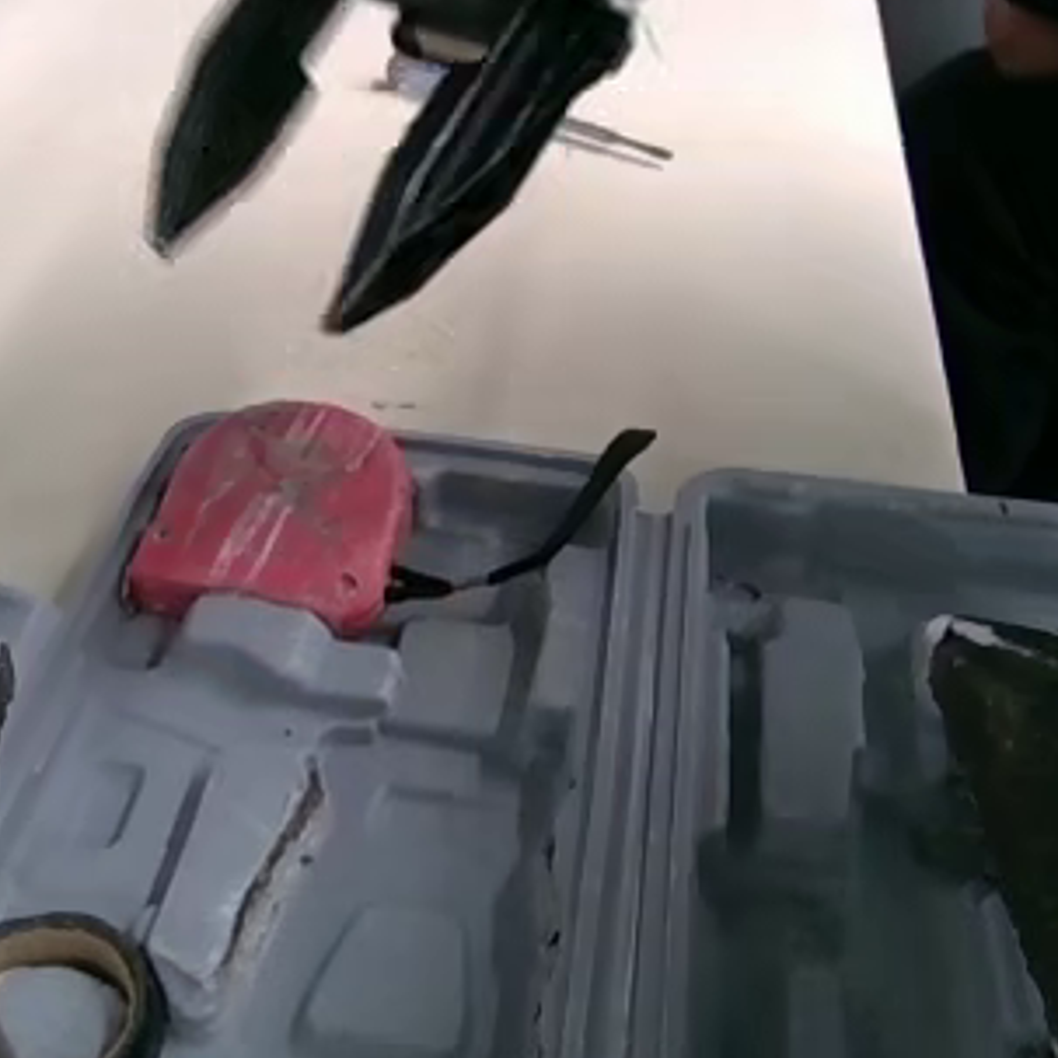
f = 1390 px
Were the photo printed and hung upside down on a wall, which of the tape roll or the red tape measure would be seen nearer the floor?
the red tape measure
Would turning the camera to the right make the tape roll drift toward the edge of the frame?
yes
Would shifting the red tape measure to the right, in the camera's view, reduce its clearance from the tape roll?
no
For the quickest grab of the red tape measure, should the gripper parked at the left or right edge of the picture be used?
left
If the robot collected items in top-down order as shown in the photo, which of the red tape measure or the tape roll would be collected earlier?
the red tape measure
